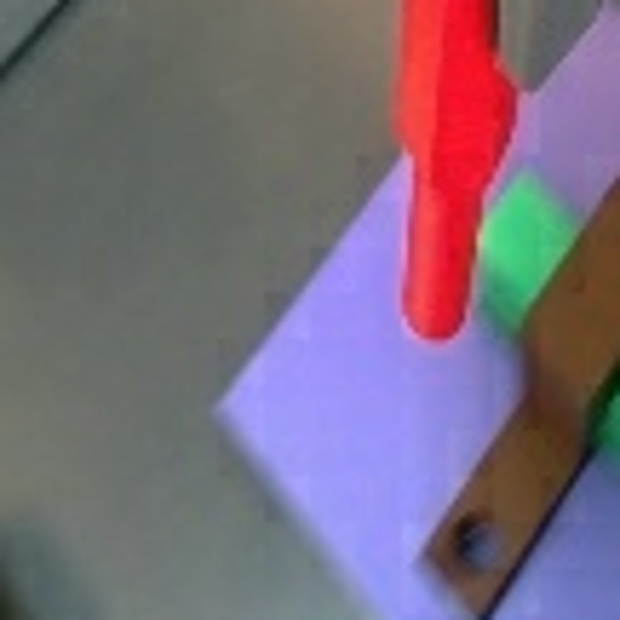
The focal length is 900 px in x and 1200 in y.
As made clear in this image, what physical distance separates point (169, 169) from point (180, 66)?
4.9cm

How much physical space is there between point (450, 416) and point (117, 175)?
228mm

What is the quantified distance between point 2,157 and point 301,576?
0.822ft

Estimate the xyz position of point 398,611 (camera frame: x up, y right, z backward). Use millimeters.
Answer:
(-89, 36, -368)

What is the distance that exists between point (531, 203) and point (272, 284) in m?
0.171

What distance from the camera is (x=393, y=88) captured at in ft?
1.594

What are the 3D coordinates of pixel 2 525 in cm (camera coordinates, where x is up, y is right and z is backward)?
(-7.7, -14.8, -47.5)

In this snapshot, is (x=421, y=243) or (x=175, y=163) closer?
(x=421, y=243)

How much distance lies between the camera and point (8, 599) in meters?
0.459

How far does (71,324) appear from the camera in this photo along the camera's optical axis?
1.622 feet

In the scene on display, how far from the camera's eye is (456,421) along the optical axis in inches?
14.99

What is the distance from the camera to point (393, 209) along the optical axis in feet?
1.346

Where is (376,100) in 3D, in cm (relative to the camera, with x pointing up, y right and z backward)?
(8.6, 3.6, -48.6)

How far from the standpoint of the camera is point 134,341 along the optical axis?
48.4 centimetres

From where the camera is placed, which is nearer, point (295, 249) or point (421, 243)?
point (421, 243)

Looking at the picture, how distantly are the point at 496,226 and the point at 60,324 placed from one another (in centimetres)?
25.7

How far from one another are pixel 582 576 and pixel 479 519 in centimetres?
4.4

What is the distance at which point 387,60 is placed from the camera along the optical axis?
0.490 m

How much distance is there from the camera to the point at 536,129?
1.326ft

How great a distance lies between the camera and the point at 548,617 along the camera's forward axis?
354mm
